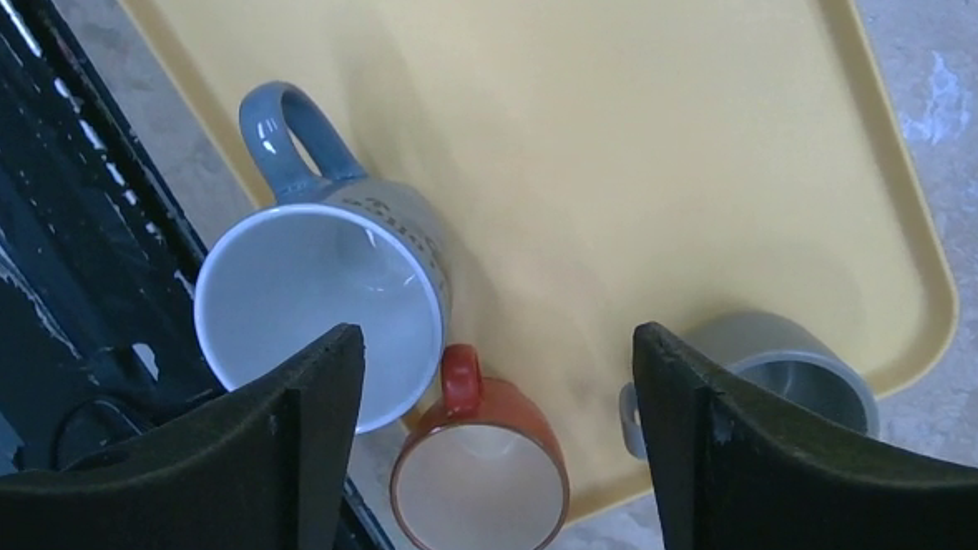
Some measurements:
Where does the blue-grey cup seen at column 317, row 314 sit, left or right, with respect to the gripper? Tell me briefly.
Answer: From what I can see, left.
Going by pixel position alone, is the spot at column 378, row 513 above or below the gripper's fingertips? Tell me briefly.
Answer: The spot at column 378, row 513 appears below the gripper's fingertips in the picture.
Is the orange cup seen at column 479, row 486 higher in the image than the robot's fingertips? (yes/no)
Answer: No.
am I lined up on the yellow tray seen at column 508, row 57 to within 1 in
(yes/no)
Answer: yes
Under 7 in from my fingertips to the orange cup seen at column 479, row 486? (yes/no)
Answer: yes
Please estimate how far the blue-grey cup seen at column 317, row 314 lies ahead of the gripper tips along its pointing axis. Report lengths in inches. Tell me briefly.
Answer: Approximately 1.8 in.
